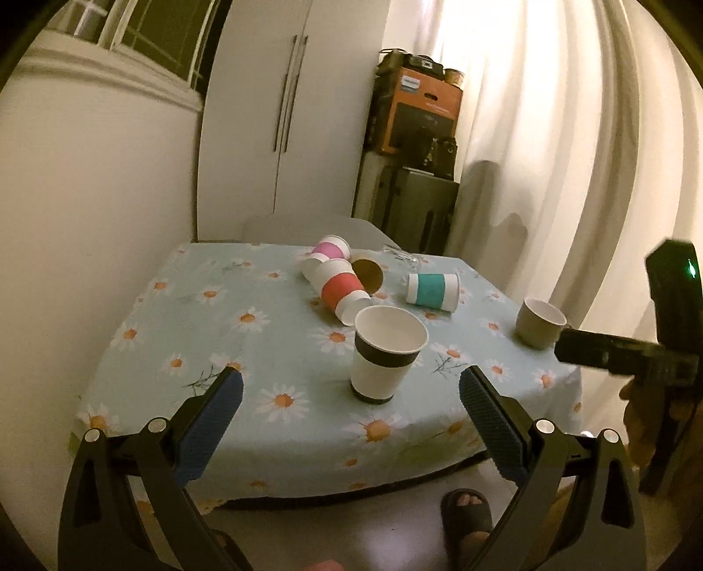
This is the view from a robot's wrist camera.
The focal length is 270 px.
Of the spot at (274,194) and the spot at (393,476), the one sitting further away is the spot at (274,194).
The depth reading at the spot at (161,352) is 27.6 centimetres.
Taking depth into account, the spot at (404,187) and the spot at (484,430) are 126.6 centimetres apart.
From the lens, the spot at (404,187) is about 120.4 centimetres away.
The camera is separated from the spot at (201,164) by 128.6 centimetres.
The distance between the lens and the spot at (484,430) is 8.3 centimetres.
